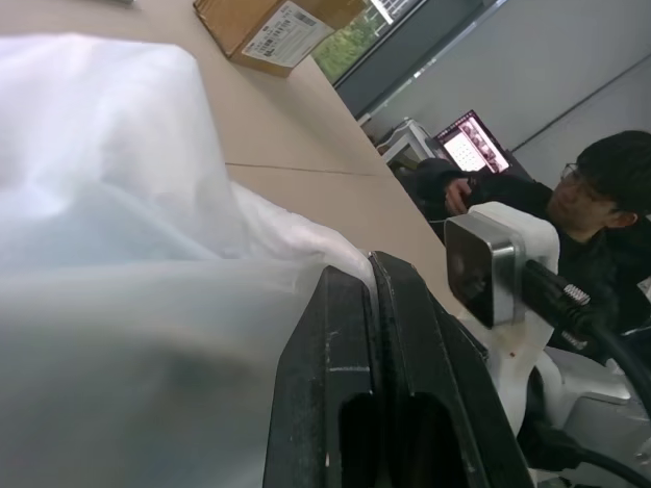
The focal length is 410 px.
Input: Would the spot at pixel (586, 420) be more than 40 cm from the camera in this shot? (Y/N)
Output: N.
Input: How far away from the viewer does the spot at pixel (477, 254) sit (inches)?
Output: About 5.8 in.
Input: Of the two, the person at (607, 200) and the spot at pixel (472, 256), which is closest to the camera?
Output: The spot at pixel (472, 256).
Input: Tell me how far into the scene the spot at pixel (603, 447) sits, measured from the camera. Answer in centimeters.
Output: About 19.2 cm.
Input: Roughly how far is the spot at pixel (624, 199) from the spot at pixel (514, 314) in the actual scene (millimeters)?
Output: About 943 mm.
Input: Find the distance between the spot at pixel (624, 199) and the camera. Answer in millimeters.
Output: About 879 mm.
